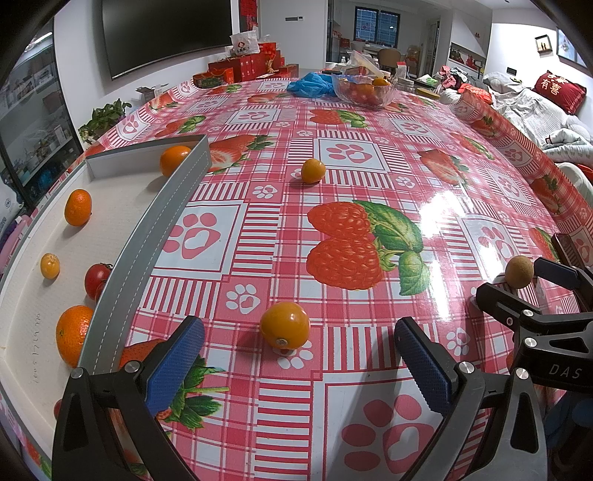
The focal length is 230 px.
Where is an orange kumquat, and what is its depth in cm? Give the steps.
Pixel: (284, 325)
Endpoints: (266, 342), (305, 312)
Apparent size = sqrt((305 - 266)**2 + (342 - 312)**2) = 49 px
True size ~ 2.2 cm
Depth = focal length * true size / apparent size = 230 * 2.2 / 49 = 10.3 cm
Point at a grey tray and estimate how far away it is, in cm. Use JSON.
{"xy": [148, 236], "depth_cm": 12.5}
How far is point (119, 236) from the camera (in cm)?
15.0
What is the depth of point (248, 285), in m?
0.130
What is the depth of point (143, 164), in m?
0.204
